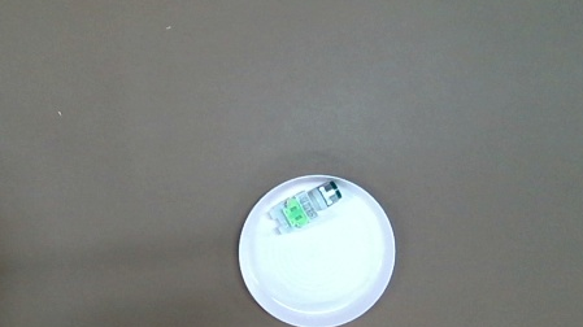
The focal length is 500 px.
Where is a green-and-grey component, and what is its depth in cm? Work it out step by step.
Pixel: (299, 210)
Edge pixels: (277, 221), (339, 191)
Apparent span = √((339 - 277)² + (221 - 191)²) = 69 px
Physical span ≈ 7.9 cm
Depth = focal length × physical span / apparent span = 500 × 7.9 / 69 = 57.2 cm
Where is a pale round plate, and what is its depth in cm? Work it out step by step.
Pixel: (320, 275)
Edge pixels: (239, 251), (394, 251)
Apparent span = 394 - 239 = 155 px
Physical span ≈ 18.2 cm
Depth = focal length × physical span / apparent span = 500 × 18.2 / 155 = 58.7 cm
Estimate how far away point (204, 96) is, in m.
0.601
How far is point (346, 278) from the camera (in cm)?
61.1
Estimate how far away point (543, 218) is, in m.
0.594
